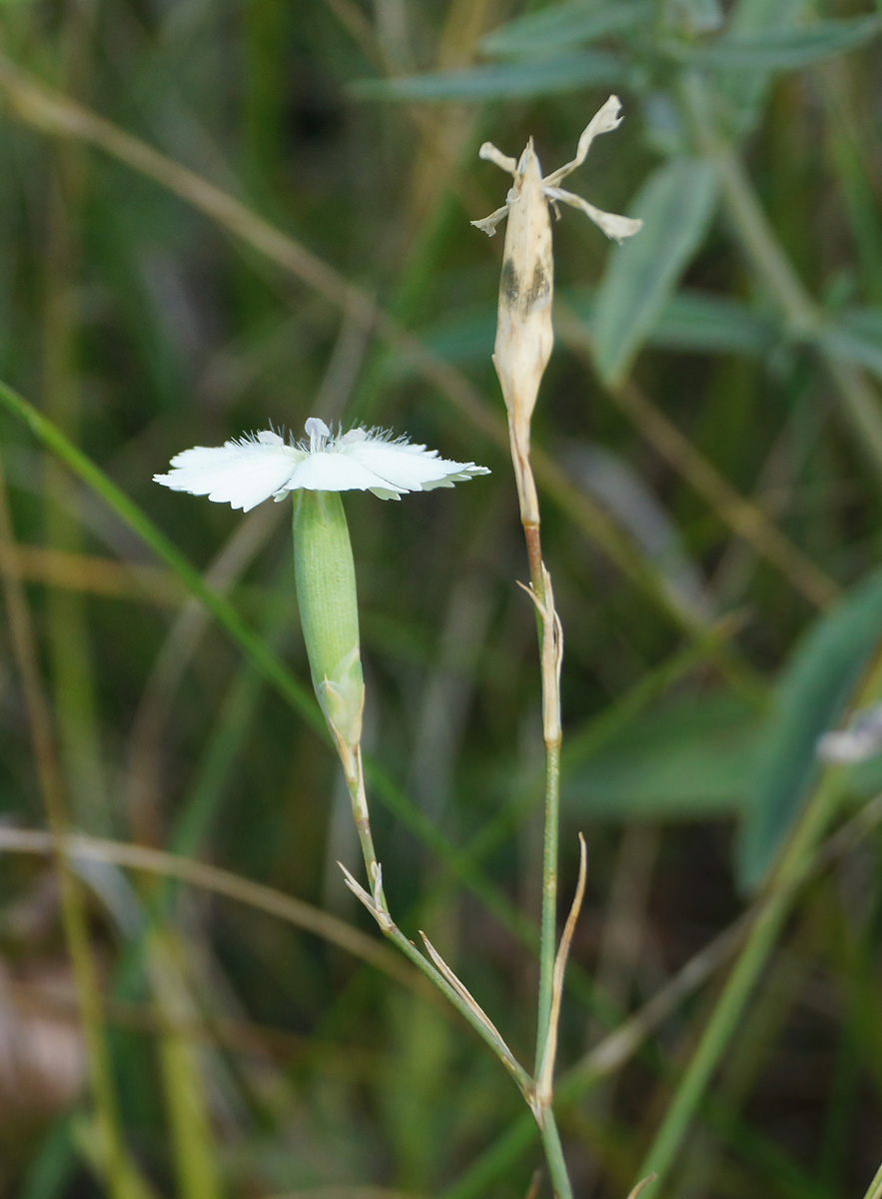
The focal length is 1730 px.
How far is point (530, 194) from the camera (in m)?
0.129
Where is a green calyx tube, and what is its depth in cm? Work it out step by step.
Position in the image: (330, 617)
Endpoints: (313, 493), (349, 780)
Apparent span = sqrt((349 - 313)**2 + (780 - 493)**2) = 289 px
Physical span ~ 2.4 cm
Depth = focal length * physical span / apparent span = 1730 * 2.4 / 289 = 14.4 cm
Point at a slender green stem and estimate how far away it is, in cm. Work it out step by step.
Position in the image: (413, 949)
Endpoints: (341, 755), (527, 1101)
Apparent span = sqrt((527 - 341)**2 + (1101 - 755)**2) = 393 px
Physical span ~ 3.0 cm
Depth = focal length * physical span / apparent span = 1730 * 3.0 / 393 = 13.2 cm
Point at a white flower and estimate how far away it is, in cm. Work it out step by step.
Position in the image: (312, 467)
Endpoints: (154, 476), (484, 467)
Apparent span = sqrt((484 - 154)**2 + (476 - 467)**2) = 330 px
Physical span ~ 2.7 cm
Depth = focal length * physical span / apparent span = 1730 * 2.7 / 330 = 14.2 cm
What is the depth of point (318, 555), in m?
0.140
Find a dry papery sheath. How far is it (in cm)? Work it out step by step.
Position in the image: (537, 259)
Endpoints: (510, 415), (611, 96)
Apparent span = sqrt((611 - 510)**2 + (415 - 96)**2) = 335 px
Physical span ~ 2.5 cm
Depth = focal length * physical span / apparent span = 1730 * 2.5 / 335 = 12.9 cm
